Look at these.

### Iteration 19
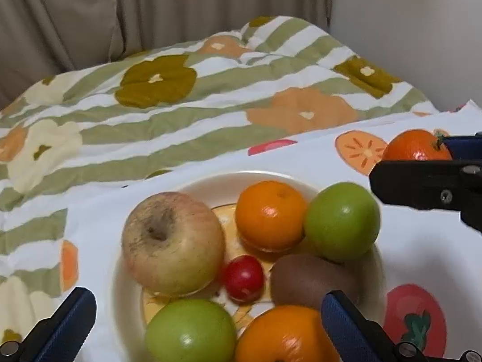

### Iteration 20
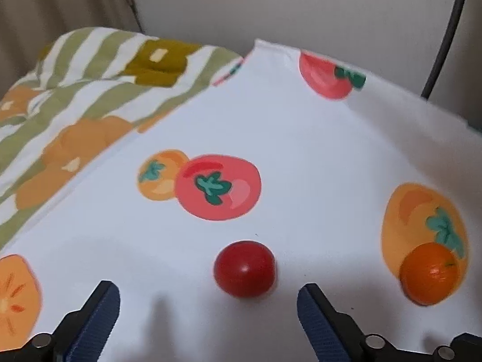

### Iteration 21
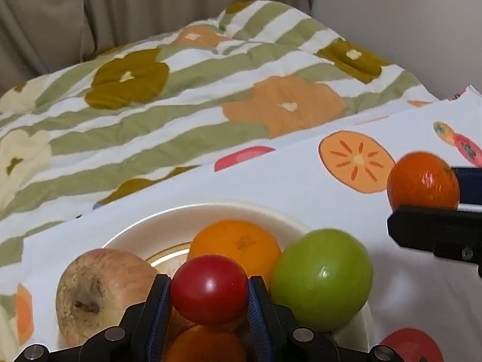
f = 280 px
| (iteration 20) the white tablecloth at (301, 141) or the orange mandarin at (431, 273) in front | orange mandarin |
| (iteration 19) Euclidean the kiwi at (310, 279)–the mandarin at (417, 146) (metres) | 0.103 |
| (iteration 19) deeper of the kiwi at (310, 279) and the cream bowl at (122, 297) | cream bowl |
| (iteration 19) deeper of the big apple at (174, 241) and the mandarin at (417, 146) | big apple |
